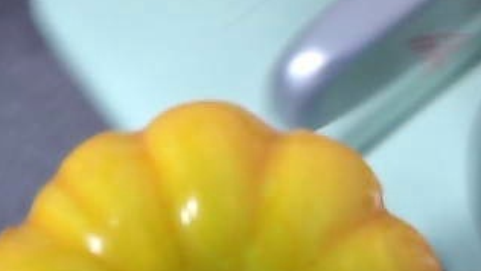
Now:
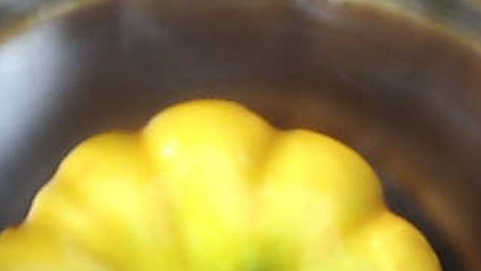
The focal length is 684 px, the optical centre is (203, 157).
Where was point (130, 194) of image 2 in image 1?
moved
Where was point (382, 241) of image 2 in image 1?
moved
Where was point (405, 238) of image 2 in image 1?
moved
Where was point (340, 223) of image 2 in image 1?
moved
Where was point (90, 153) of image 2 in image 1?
moved
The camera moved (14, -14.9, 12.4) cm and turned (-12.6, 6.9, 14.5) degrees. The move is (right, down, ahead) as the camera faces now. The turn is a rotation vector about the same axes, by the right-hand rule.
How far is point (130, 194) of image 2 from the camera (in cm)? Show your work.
Match in image 1: it moved, so can't triangulate
Estimated depth ≈ 9.6 cm
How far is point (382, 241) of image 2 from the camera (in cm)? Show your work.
Match in image 1: it moved, so can't triangulate
Estimated depth ≈ 9.4 cm
